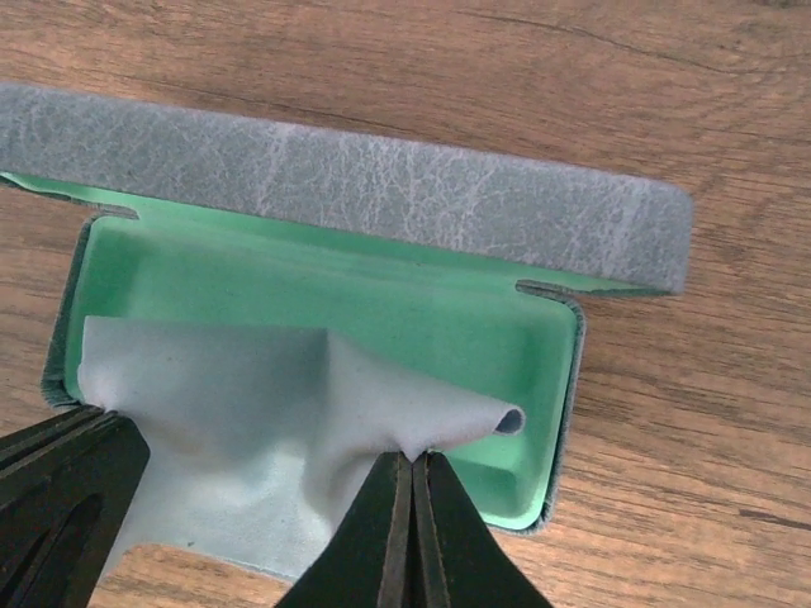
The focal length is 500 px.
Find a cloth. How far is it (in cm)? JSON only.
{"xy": [266, 423], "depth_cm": 12.7}
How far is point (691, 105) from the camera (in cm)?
15.4
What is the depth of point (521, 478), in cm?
14.2
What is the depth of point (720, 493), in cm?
14.2
